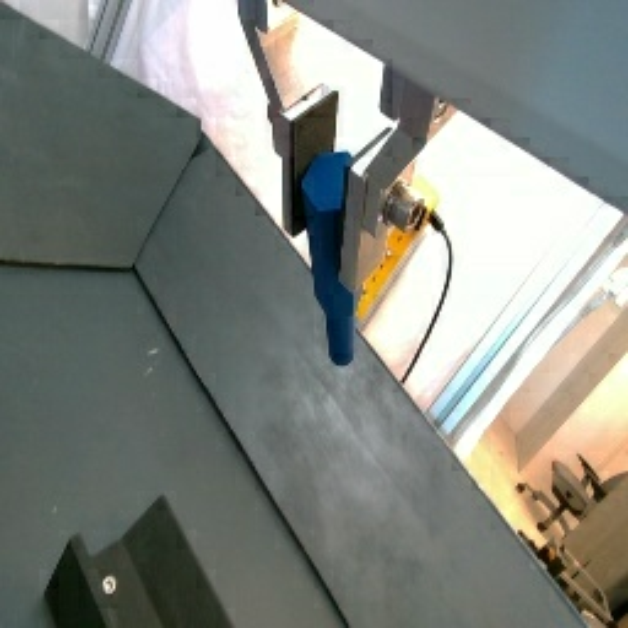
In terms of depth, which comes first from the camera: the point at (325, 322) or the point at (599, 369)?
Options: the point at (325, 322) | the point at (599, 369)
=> the point at (325, 322)
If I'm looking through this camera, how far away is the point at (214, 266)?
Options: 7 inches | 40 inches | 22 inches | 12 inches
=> 22 inches
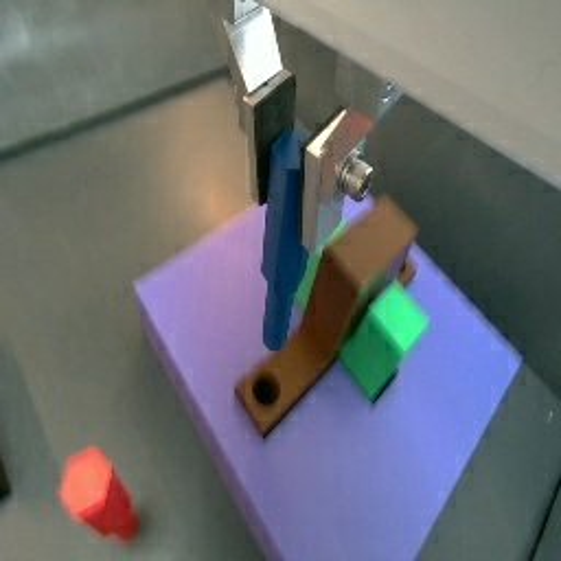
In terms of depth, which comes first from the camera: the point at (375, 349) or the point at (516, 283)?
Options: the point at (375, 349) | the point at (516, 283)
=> the point at (375, 349)
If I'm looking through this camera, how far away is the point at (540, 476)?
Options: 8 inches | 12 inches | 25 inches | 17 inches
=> 12 inches
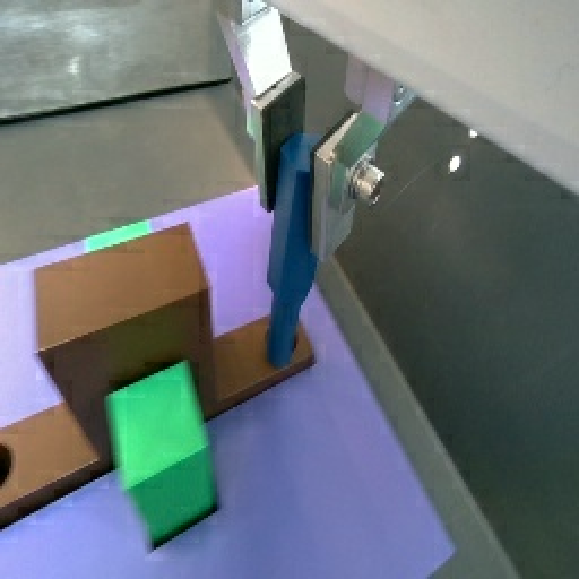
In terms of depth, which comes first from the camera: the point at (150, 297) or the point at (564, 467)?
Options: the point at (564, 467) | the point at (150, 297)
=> the point at (150, 297)
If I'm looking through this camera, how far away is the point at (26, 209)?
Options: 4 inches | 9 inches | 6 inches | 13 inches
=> 13 inches
